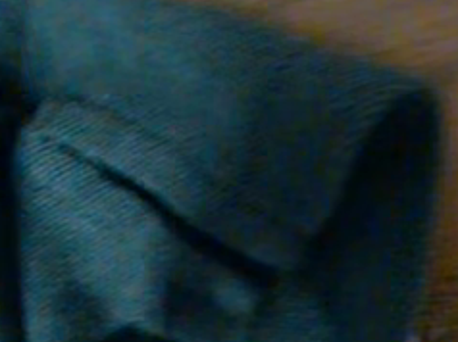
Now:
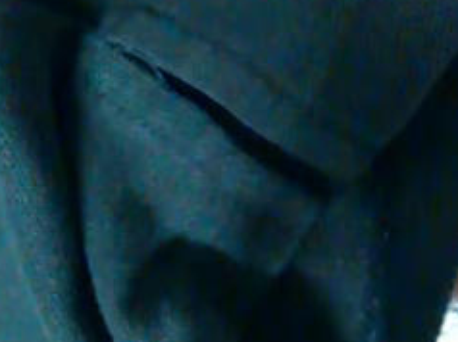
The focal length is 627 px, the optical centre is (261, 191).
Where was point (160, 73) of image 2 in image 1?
[96, 163]
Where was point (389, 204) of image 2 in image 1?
[328, 295]
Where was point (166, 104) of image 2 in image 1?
[103, 194]
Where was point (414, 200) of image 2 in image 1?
[353, 291]
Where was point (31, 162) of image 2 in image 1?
out of view
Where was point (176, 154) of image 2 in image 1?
[109, 247]
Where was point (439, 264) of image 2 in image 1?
out of view
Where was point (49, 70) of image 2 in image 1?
out of view
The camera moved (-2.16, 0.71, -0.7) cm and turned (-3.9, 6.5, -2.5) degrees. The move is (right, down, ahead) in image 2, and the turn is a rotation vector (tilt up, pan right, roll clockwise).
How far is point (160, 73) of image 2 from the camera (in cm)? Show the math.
Same point in image 1: (96, 163)
Lens distortion: small
Without the rotation = (96, 163) rotated by (3.9, -6.5, 2.5) degrees = (18, 109)
Parallax in x = 18 - 160 = -142 px
Pixels from centre = 18 - 261 = -243 px
Depth = (focal length × move right - pixels from centre × move ahead) / parallax = (627 × (-2.16) - (-243) × (-0.7)) / (-142) = (-1354.32 - 170.1) / (-142) = -1524.42 / (-142) = 10.7 cm
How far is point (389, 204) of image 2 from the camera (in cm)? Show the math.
Same point in image 1: (328, 295)
Lens distortion: small
Without the rotation = (328, 295) rotated by (3.9, -6.5, 2.5) degrees = (253, 252)
Parallax in x = 253 - 389 = -136 px
Pixels from centre = 253 - 261 = -8 px
Depth = (focal length × move right - pixels from centre × move ahead) / parallax = (627 × (-2.16) - (-8) × (-0.7)) / (-136) = (-1354.32 - 5.6) / (-136) = -1359.92 / (-136) = 10.0 cm
